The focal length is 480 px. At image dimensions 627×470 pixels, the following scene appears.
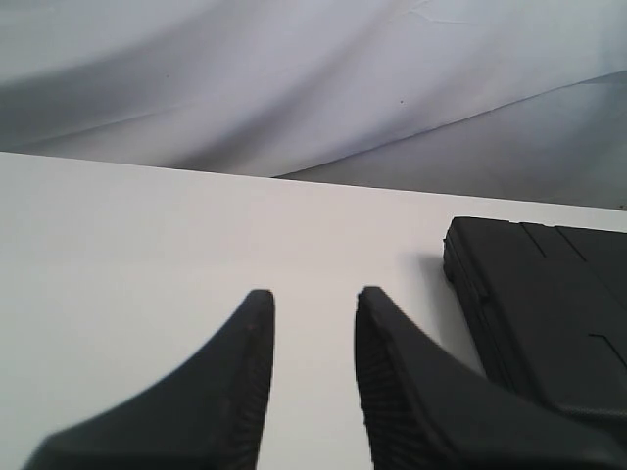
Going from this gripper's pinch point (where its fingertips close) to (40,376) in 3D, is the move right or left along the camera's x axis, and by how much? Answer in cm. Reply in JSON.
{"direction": "left", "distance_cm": 19.7}

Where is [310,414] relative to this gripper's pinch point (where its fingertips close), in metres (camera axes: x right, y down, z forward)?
(-0.003, 0.110, 0.223)

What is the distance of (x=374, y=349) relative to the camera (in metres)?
0.099

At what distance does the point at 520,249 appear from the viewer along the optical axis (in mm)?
459

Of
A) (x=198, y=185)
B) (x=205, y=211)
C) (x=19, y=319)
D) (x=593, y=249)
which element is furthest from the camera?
(x=198, y=185)

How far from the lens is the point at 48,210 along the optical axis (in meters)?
0.558

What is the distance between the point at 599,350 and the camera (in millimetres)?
342

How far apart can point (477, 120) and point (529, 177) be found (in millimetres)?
166

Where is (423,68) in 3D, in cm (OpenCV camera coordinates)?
(20.2, -26.2, 87.3)

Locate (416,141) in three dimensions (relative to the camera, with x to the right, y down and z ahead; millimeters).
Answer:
(203, -139, 933)

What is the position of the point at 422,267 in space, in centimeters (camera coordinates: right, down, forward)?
(12.0, 5.9, 52.1)

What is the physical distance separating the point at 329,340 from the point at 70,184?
1.348ft

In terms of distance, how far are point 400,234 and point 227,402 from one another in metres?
0.530

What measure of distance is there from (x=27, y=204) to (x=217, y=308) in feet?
0.972

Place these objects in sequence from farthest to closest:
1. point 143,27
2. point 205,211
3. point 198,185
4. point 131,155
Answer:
point 131,155
point 143,27
point 198,185
point 205,211

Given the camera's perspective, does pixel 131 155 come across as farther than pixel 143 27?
Yes

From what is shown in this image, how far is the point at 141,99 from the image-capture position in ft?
2.958

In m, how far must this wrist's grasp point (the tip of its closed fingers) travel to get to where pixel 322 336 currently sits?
0.304

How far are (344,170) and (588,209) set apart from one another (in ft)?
1.415

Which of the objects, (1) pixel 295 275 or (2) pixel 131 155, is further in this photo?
(2) pixel 131 155

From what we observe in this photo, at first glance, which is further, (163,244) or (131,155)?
(131,155)

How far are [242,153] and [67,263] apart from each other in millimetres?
512

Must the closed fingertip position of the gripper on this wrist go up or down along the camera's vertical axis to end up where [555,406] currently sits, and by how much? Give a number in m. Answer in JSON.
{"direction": "down", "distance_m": 0.086}

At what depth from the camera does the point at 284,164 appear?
95.6 centimetres

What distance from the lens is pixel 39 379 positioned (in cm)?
34.9

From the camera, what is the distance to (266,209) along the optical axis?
1.995 ft

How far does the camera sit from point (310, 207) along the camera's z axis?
2.048 feet
